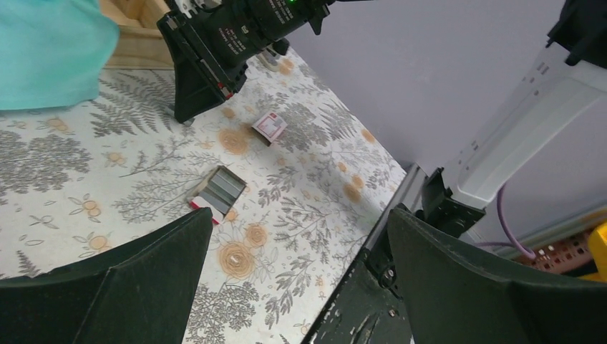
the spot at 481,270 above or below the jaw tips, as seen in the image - below
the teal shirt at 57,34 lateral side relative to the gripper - left
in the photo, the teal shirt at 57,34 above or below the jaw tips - above
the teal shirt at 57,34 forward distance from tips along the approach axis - 213mm
